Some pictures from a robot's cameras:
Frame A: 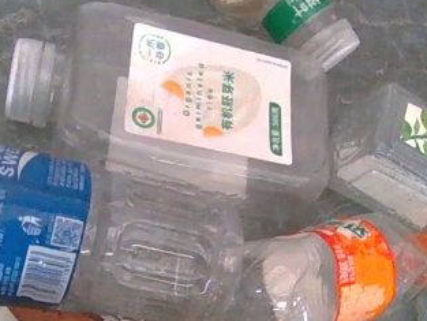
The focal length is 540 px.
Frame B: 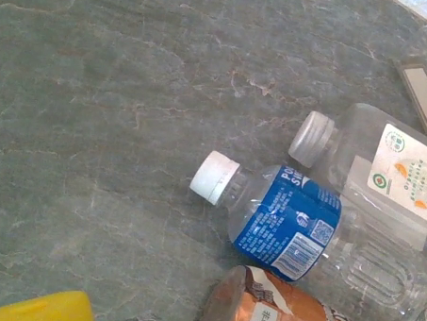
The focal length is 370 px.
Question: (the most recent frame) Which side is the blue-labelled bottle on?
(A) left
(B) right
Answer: (B)

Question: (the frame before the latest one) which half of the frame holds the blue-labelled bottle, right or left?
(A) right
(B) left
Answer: (B)

